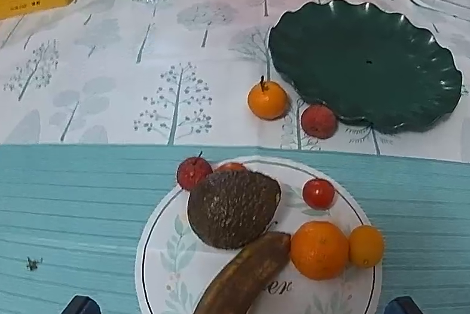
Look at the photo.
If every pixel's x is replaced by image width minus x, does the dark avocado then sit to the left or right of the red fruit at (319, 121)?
right

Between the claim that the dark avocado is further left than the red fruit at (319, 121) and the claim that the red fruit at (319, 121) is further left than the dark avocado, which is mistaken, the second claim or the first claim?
the second claim

